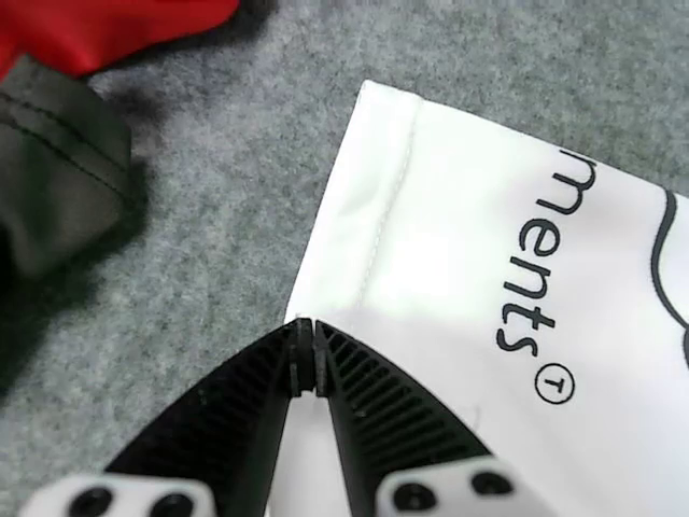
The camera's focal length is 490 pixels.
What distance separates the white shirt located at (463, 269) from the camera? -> Measured from the camera, the white shirt located at (463, 269) is 14.5 centimeters away.
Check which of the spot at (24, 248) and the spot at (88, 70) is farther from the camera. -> Between the spot at (24, 248) and the spot at (88, 70), the object deeper in the scene is the spot at (88, 70).
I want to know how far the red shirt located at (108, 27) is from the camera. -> The red shirt located at (108, 27) sits 13.8 centimeters from the camera.
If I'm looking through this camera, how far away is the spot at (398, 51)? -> The camera sees the spot at (398, 51) at a depth of 15.7 centimeters.
